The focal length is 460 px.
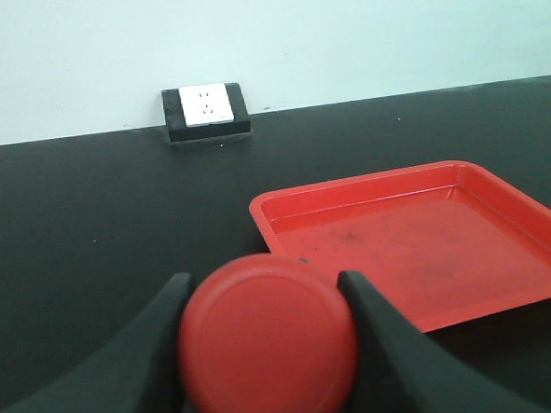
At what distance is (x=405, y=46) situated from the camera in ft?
3.11

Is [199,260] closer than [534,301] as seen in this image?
No

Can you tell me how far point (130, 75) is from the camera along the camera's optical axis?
2.691ft

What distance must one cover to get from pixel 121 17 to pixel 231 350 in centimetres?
80.5

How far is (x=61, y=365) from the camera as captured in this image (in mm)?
410

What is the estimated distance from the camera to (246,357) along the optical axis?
0.261 ft

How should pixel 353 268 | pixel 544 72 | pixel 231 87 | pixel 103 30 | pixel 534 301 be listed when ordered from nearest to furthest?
1. pixel 534 301
2. pixel 353 268
3. pixel 103 30
4. pixel 231 87
5. pixel 544 72

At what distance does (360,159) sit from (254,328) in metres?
0.67

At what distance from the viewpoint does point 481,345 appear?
421mm

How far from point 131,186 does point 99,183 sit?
0.06 metres

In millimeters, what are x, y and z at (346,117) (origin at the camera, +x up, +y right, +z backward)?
(176, 139, -897)

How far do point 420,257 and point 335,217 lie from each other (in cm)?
11.9

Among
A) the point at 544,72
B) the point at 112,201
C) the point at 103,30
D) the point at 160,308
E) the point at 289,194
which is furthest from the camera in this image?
the point at 544,72

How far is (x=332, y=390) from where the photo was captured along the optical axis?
0.07 metres

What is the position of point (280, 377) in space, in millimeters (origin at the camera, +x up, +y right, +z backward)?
(-30, 1, -83)

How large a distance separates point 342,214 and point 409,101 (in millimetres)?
476

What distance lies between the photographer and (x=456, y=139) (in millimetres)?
796

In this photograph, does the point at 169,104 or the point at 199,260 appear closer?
the point at 199,260

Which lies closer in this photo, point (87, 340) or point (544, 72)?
point (87, 340)

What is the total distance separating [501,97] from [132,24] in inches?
29.38

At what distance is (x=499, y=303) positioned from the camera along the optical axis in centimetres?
41.9

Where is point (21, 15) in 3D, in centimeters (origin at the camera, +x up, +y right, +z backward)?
(30.6, -40.6, -72.5)

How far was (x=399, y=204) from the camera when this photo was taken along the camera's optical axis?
0.62 m
